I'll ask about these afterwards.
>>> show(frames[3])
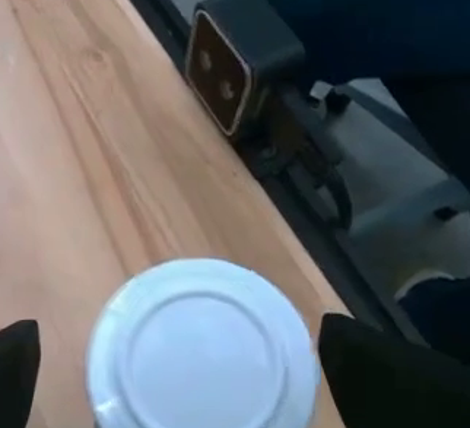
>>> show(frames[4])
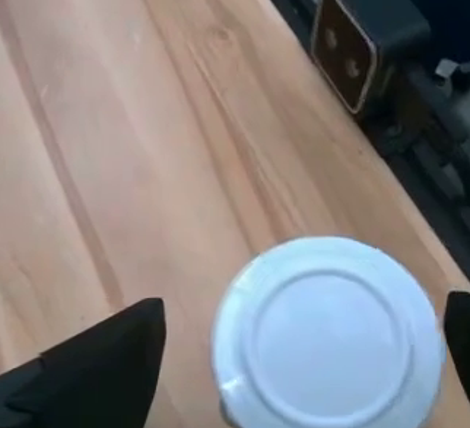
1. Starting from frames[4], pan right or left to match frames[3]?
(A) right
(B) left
(A)
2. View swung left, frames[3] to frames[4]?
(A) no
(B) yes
(B)
